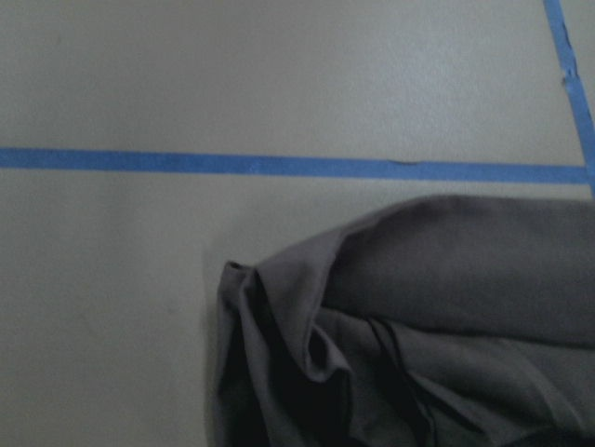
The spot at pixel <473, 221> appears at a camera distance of 19.4 centimetres.
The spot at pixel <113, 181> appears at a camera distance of 19.4 centimetres.
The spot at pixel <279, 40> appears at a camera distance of 22.3 centimetres.
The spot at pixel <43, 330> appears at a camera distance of 17.2 centimetres.
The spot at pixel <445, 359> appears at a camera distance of 17.2 centimetres.
